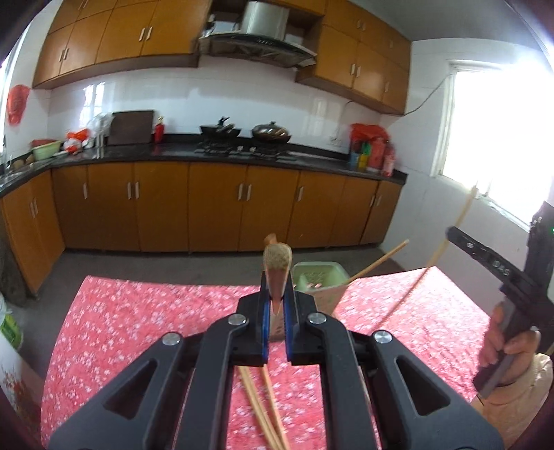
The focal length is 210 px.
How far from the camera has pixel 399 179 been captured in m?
1.84

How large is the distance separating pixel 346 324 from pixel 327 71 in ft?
5.73

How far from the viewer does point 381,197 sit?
5.959 feet

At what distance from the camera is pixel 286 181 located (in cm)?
147.5

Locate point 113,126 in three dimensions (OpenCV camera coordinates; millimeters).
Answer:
(-1378, -845, 1262)

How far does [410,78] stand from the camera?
1519 mm

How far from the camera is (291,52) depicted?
1.16 meters

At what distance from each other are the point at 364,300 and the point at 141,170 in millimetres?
1360

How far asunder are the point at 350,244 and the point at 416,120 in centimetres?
146.5

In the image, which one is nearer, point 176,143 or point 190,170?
point 190,170

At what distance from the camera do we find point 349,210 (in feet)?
5.81

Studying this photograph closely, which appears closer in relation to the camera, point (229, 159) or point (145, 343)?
point (145, 343)

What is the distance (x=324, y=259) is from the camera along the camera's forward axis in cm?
182.3

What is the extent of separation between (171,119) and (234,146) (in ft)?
2.18

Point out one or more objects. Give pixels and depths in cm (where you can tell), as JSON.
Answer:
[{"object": "table", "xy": [139, 312], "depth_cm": 34.3}, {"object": "green perforated utensil holder", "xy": [317, 277], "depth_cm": 38.3}, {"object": "chopstick", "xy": [378, 261]}]

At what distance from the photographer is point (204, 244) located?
151.6 centimetres

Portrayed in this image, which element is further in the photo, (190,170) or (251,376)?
(190,170)

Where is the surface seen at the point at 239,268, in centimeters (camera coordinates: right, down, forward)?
(-27.4, 31.1, 153.4)
